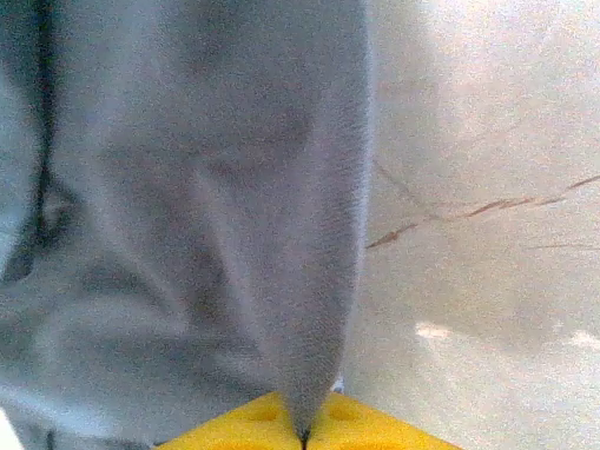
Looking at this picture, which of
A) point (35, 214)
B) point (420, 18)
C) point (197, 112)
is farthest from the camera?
point (35, 214)

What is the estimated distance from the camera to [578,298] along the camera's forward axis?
9.1 cm

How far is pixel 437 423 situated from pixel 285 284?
0.05 meters

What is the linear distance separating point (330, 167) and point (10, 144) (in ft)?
0.32

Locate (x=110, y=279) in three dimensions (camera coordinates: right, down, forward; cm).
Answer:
(-5.6, 1.6, 13.5)

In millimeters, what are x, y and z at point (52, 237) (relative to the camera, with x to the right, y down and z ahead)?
(-78, 4, 144)

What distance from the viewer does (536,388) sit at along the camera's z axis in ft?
0.33

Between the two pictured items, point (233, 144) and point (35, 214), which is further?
point (35, 214)

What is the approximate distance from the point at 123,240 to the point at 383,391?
8.1 cm

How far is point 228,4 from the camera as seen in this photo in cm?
10.1

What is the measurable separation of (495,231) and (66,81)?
0.12 meters

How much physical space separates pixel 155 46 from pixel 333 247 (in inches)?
2.42

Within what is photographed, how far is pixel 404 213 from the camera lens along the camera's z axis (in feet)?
0.33

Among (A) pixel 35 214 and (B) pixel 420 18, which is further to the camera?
(A) pixel 35 214

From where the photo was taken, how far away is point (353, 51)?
0.09 m

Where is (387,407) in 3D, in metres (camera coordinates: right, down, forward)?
(0.023, 0.048, 0.120)

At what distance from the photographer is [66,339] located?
148mm

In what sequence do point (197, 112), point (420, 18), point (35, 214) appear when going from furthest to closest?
point (35, 214) > point (197, 112) > point (420, 18)

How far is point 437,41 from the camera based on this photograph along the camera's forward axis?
8.9cm

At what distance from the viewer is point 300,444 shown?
6.9 cm

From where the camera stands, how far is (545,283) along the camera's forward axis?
93 millimetres

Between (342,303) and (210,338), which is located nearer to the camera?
(342,303)
